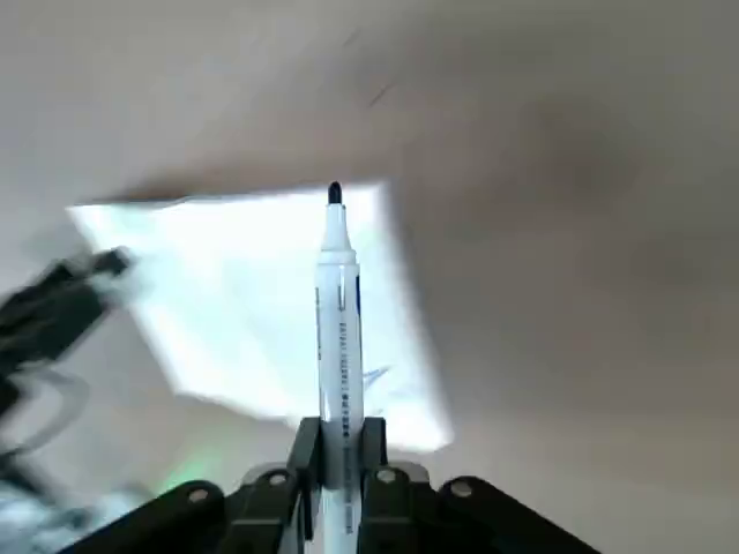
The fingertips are 0.124 m off the table.
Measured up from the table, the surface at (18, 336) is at 0.109 m.
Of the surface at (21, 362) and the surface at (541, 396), the surface at (541, 396) is lower.
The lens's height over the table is 0.200 m.
